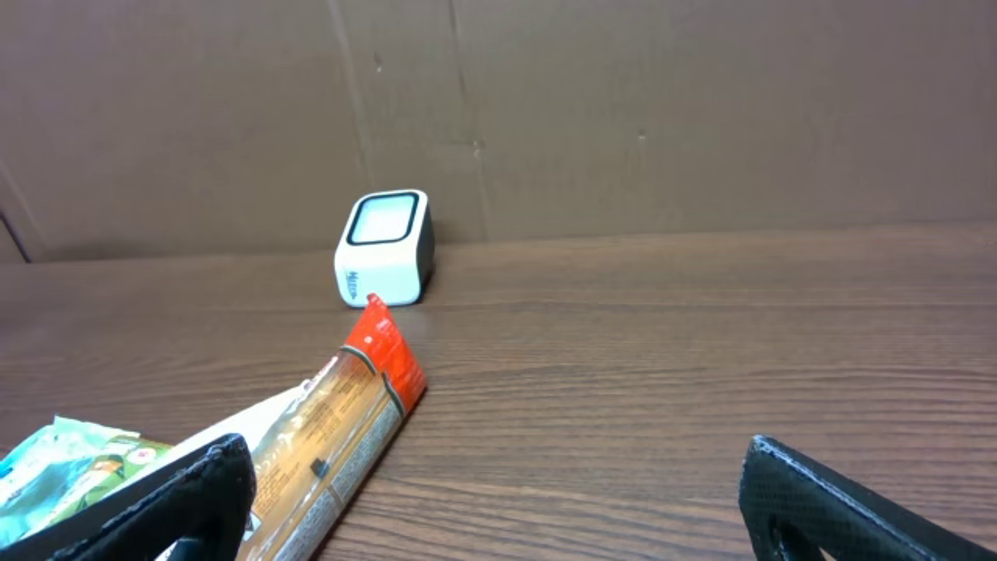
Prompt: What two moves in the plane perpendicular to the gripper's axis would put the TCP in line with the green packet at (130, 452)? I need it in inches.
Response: Left by 9.4 inches, then down by 6.6 inches

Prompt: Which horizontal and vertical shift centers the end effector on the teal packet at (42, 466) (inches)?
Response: Left by 11.8 inches, then down by 7.1 inches

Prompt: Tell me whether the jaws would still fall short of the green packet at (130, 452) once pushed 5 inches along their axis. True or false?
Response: True

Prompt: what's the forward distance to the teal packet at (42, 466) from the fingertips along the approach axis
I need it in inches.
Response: 7.0 inches

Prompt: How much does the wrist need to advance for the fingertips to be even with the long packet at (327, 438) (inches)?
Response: 6.4 inches

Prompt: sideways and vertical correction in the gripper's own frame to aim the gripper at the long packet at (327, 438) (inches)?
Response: Left by 4.0 inches, then down by 5.6 inches

